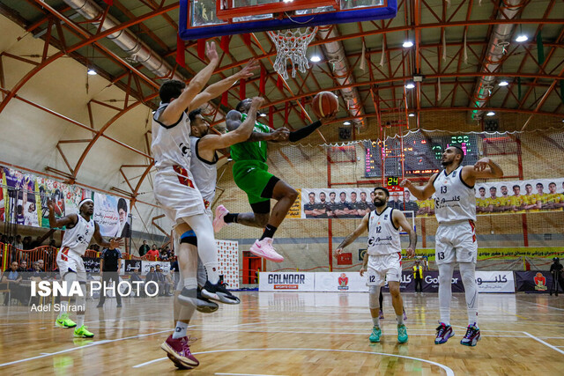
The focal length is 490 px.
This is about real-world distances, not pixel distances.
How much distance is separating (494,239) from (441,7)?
39.9 ft

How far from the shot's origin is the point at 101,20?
13352mm

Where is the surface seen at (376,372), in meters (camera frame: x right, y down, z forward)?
(0.77, 1.50, 3.92)

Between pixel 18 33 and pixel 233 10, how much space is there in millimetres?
11150

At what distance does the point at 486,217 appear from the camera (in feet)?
79.3

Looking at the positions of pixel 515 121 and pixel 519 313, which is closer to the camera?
pixel 519 313

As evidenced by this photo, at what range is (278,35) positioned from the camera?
9375 millimetres

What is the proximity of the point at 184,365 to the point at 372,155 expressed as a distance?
20182 mm

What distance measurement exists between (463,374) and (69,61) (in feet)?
52.4

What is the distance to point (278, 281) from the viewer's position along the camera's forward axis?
22031mm

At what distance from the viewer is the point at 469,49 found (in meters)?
19.9

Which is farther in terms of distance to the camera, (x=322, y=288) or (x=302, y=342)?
(x=322, y=288)

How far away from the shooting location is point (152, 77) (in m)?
19.5

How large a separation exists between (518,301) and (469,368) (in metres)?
11.5

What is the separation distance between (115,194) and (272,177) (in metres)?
17.6

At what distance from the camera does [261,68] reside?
1811 cm

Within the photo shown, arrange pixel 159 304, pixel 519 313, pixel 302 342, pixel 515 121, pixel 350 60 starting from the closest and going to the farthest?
pixel 302 342 → pixel 519 313 → pixel 159 304 → pixel 350 60 → pixel 515 121

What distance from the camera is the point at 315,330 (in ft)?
23.6

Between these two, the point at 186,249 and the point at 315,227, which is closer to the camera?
the point at 186,249

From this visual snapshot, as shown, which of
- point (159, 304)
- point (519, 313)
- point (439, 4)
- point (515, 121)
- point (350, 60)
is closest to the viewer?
point (519, 313)

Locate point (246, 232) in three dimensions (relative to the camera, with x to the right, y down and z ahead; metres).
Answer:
(-1.97, 2.48, 26.81)

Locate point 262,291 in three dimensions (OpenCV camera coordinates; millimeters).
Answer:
(-909, 4725, 22234)

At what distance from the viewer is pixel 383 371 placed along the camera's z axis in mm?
3996
